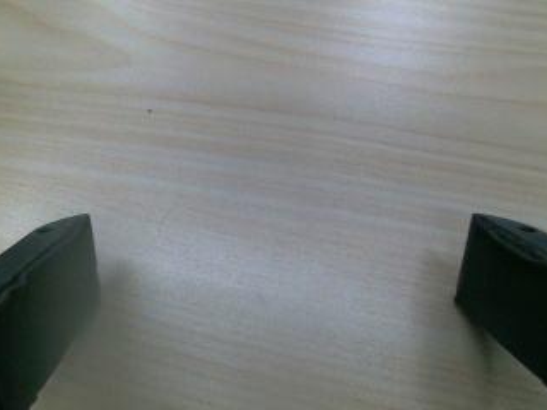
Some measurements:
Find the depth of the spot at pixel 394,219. Close to 10.8 cm.
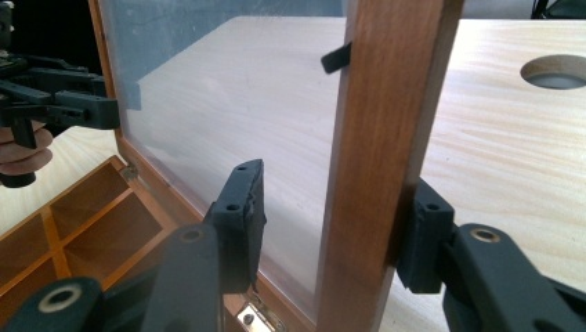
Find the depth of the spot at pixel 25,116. Close to 20.5 cm.
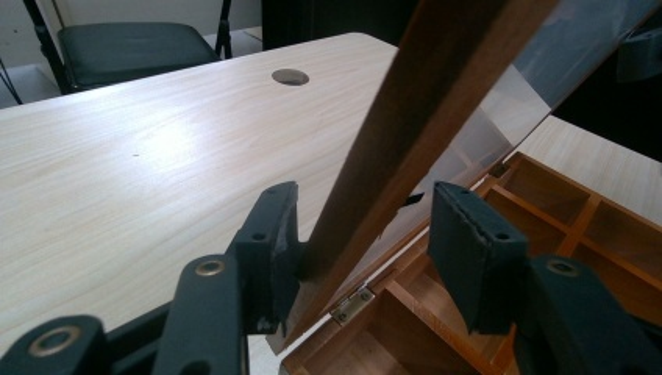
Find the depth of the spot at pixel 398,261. Close to 18.5 cm.
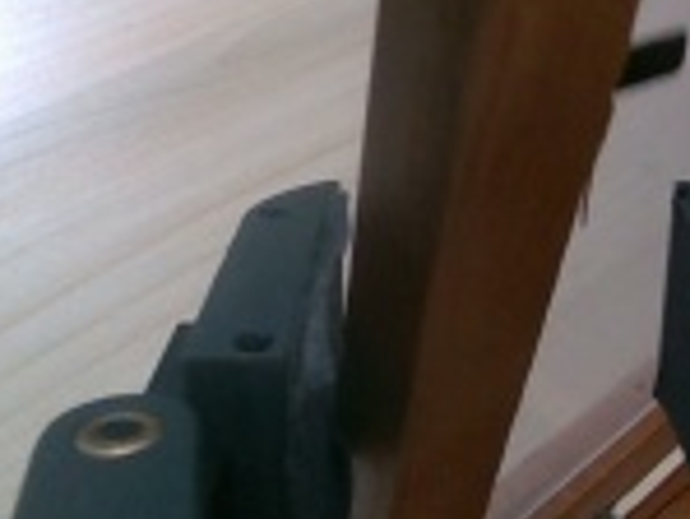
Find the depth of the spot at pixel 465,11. Close to 5.9 cm.
